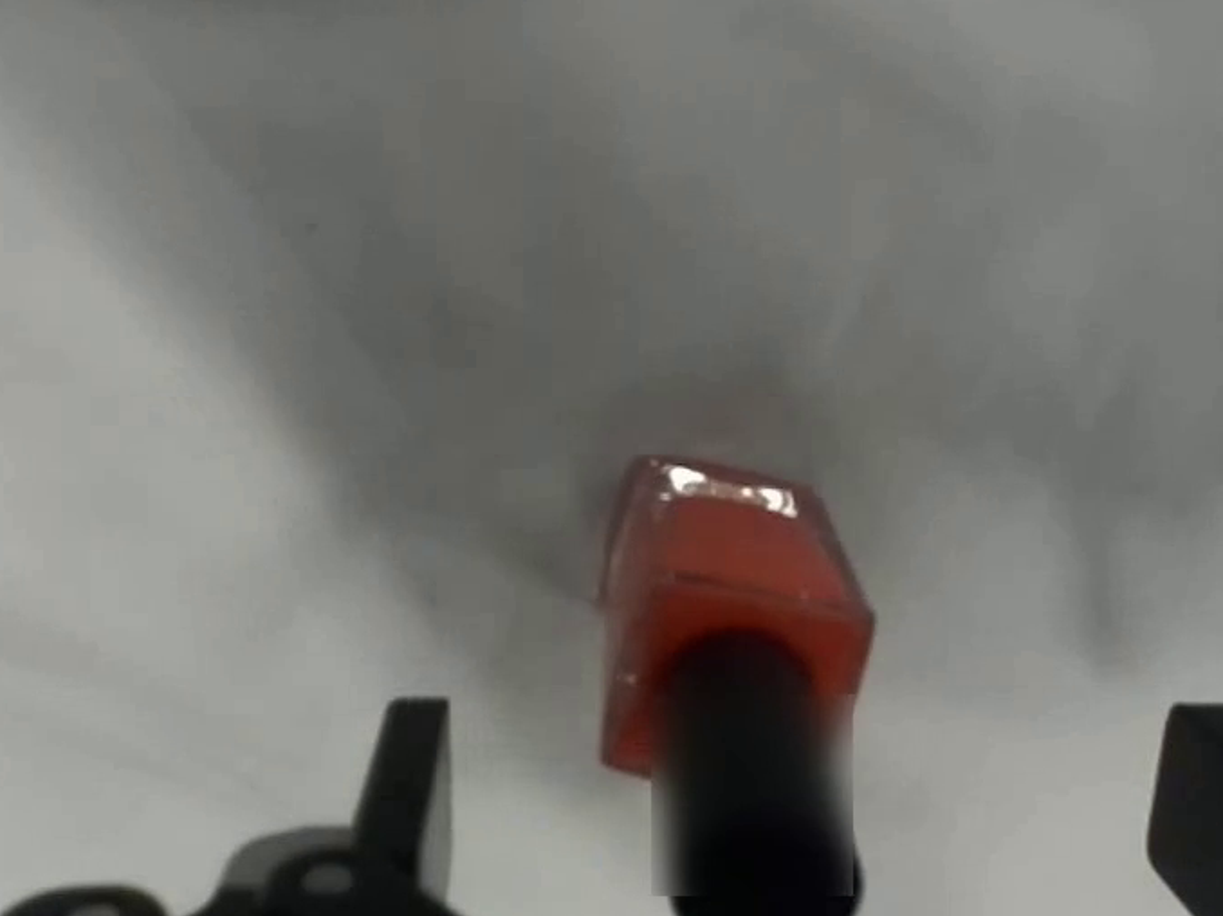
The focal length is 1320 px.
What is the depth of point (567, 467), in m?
0.184
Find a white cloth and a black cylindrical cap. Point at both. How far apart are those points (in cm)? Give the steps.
White cloth: pixel (74, 287), depth ≈ 17.7 cm
Black cylindrical cap: pixel (763, 873), depth ≈ 11.8 cm
Difference in the image plane ≈ 10.5 cm
Depth difference = 17.7 - 11.8 = 5.9 cm
Distance = √(difference in the image plane² + depth difference²) = √(10.5² + 5.9²) = 12.0 cm
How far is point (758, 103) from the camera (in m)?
0.165
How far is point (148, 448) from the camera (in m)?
0.186
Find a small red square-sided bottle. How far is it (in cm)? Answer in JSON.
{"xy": [724, 561], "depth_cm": 15.1}
